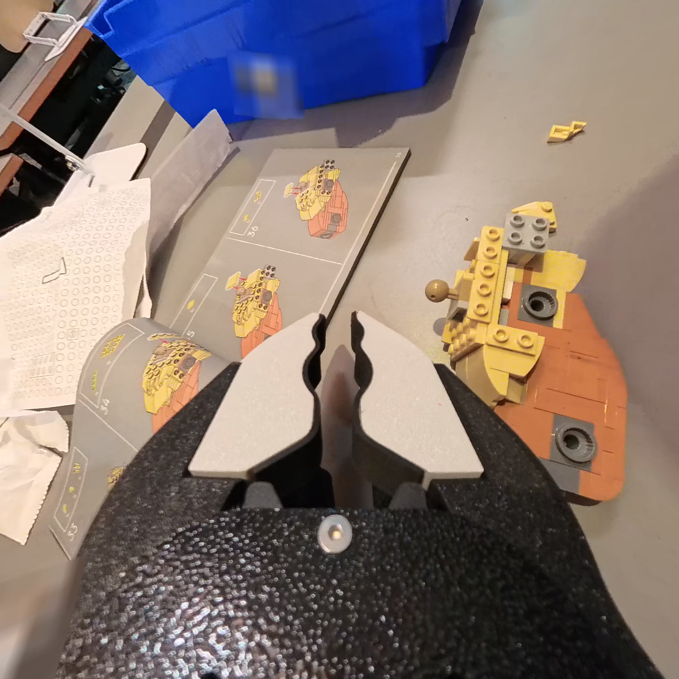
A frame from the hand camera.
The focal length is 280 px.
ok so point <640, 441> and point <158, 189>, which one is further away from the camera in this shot Point <158, 189>.
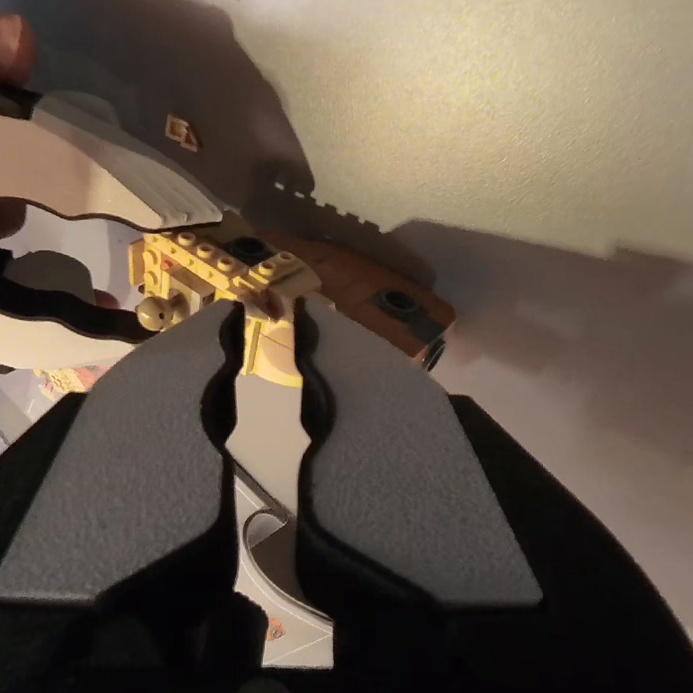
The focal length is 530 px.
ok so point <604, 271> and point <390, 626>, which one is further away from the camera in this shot Point <604, 271>.
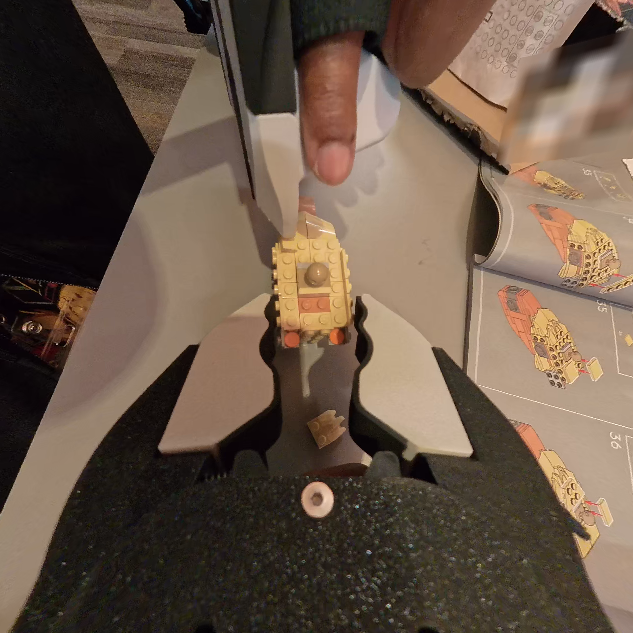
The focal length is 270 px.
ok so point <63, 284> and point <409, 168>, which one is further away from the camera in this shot Point <409, 168>.
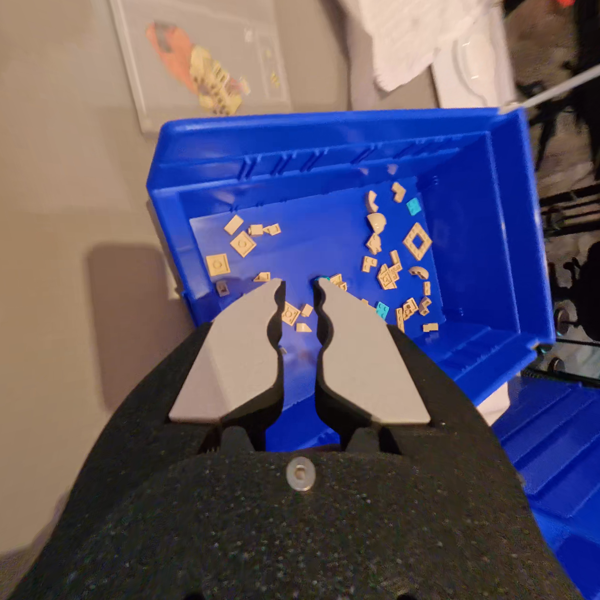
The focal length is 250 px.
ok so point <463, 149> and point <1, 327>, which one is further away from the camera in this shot Point <463, 149>.
